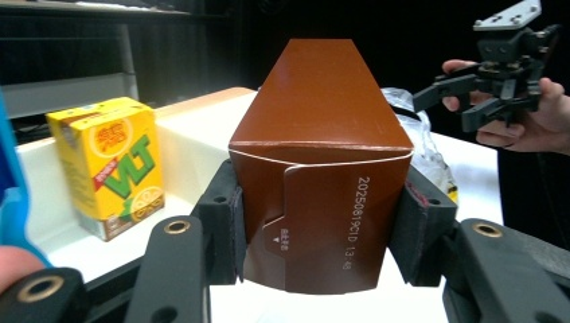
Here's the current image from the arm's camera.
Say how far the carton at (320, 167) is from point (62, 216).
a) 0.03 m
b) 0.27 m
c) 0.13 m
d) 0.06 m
b)
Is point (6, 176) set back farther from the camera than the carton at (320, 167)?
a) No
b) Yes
b)
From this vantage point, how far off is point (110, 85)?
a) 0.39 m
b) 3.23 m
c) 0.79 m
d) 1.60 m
d)
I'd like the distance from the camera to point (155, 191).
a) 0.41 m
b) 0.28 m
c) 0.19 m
b)
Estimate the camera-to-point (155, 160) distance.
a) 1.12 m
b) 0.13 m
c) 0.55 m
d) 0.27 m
d)
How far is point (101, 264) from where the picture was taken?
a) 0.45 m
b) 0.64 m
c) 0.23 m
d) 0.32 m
c)
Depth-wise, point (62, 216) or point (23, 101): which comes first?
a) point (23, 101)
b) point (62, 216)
b)
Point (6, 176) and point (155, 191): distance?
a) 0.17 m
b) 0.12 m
b)
